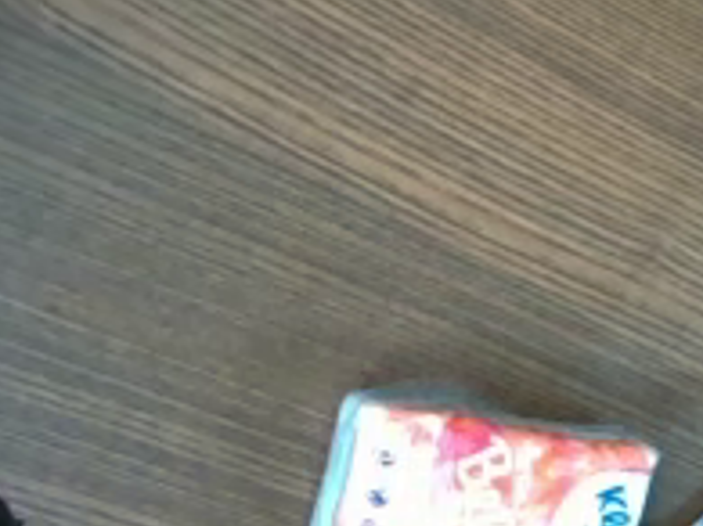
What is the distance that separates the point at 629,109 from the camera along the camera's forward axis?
29.4 centimetres

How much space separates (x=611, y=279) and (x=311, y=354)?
3.03 inches

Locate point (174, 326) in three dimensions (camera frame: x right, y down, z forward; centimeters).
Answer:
(-3.8, 1.4, 28.5)

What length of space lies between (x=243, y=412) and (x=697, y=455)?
0.12 meters

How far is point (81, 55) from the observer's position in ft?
0.90

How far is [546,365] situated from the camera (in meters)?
0.30

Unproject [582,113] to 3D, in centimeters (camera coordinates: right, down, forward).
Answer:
(5.8, -3.8, 29.2)

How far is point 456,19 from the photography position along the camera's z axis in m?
0.29

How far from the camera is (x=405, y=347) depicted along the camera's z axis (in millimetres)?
293

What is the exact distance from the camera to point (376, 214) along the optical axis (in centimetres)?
28.8

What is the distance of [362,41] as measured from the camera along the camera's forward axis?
0.28m

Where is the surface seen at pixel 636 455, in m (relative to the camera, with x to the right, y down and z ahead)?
(0.067, 0.046, 0.273)

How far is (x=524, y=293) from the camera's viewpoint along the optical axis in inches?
11.62

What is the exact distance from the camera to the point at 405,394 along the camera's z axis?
0.29 metres

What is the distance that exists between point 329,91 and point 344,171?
1.9cm
